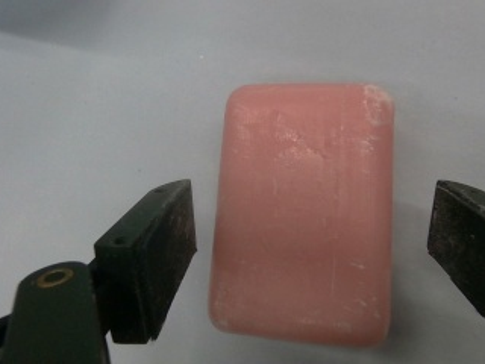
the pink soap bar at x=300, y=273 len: 74 millimetres.
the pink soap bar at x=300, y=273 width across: 51 millimetres.
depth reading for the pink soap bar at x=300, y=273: 92 millimetres.
